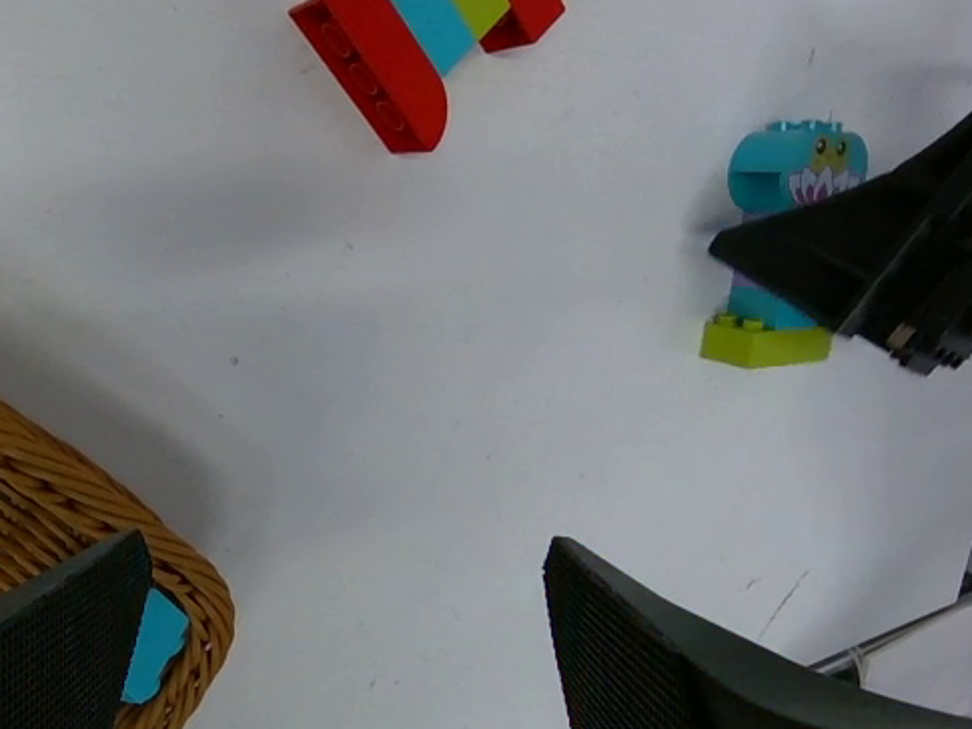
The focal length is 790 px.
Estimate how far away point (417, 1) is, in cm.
26.1
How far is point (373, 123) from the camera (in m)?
0.296
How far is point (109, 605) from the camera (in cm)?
12.9
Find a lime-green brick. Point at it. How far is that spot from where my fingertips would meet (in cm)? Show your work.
Where the fingertips would meet: at (342, 545), depth ≈ 14.9 cm
Lime-green brick: at (734, 341), depth ≈ 40.3 cm
Ahead = object depth - fingertip depth = 40.3 - 14.9 = 25.4 cm
Right of the fingertips ≈ 19.2 cm
Down from the fingertips ≈ -7.5 cm
Total distance = √(ahead² + right² + down²) = √(25.4² + 19.2² + (-7.5)²) = 32.7 cm
